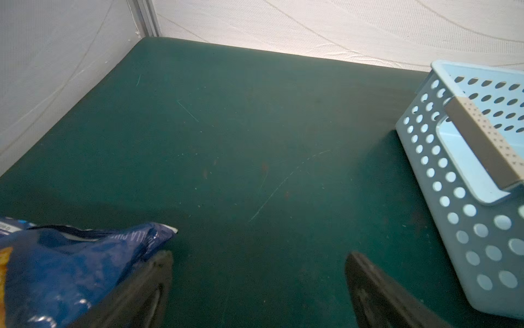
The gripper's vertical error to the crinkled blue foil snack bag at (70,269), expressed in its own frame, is 0.3cm down.
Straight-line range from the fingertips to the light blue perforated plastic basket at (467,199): 17.3cm.
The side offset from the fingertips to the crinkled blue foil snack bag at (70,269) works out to 9.8cm left.
